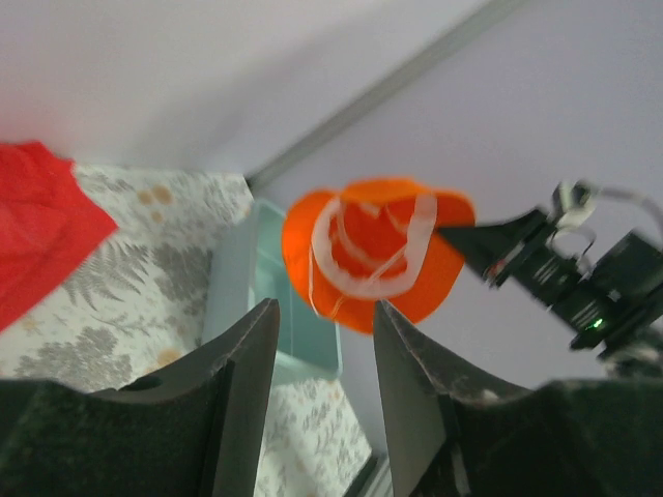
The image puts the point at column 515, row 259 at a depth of 44.4 centimetres.
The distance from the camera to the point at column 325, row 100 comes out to 80.9 centimetres.
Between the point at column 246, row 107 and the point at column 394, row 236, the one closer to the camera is the point at column 394, row 236.
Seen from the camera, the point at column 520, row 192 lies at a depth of 75.2 centimetres.
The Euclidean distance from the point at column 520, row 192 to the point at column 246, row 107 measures 52.3 centimetres.
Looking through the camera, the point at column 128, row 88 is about 51.5 centimetres away.
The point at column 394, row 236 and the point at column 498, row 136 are 38.4 centimetres apart.
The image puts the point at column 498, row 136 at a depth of 75.7 centimetres.
